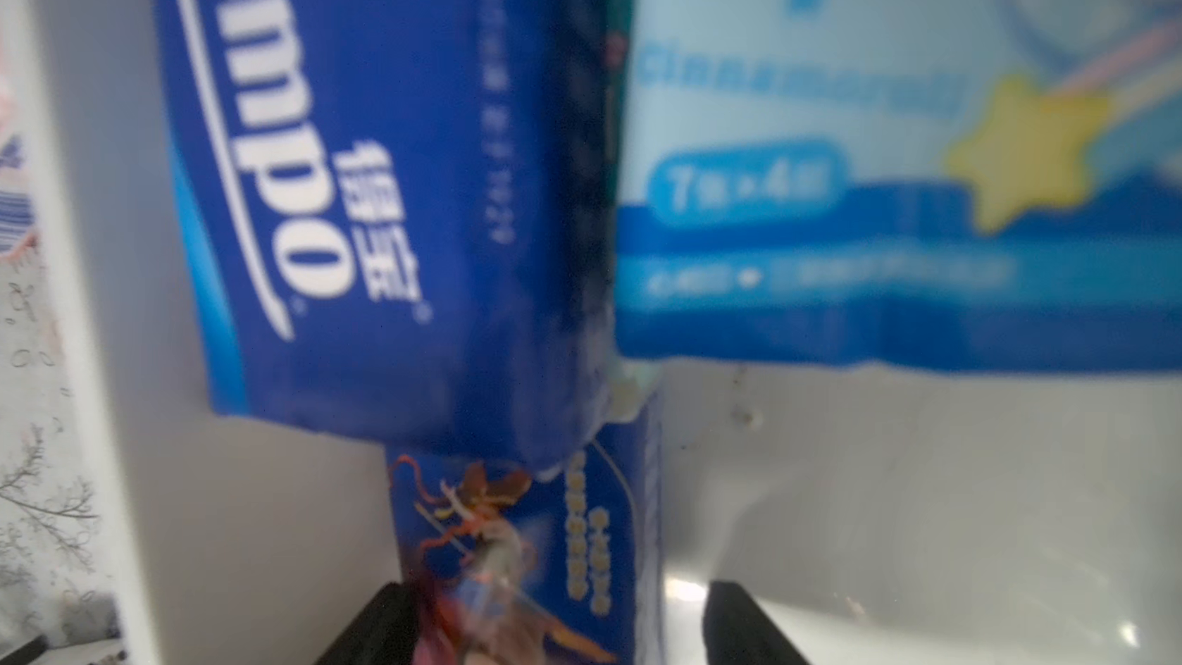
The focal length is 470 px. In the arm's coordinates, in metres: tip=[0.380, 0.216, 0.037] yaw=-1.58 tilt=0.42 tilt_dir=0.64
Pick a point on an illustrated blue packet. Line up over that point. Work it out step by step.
Illustrated blue packet: pixel (935, 134)
Spot straight below the gripper: (562, 608)
Offset right in the picture ≈ 0.038 m
Offset up in the picture ≈ 0.070 m
Picture right, in the arm's axes = (cos(yaw), sin(yaw)) = (cos(-1.58), sin(-1.58)) = (-0.009, -1.000)
Picture up, in the arm's axes = (-sin(yaw), cos(yaw)) = (1.000, -0.009)
Move = offset right · picture right + offset up · picture up = 0.038 · (-0.009, -1.000) + 0.070 · (1.000, -0.009) = (0.070, -0.039) m
Goal = tip + move = (0.380, 0.216) + (0.070, -0.039) = (0.450, 0.177) m
Distance to move = √(0.070² + (-0.039)²) = 0.080 m
Already lined up (within 0.02 m)? 0.080 ≥ 0.02, so no
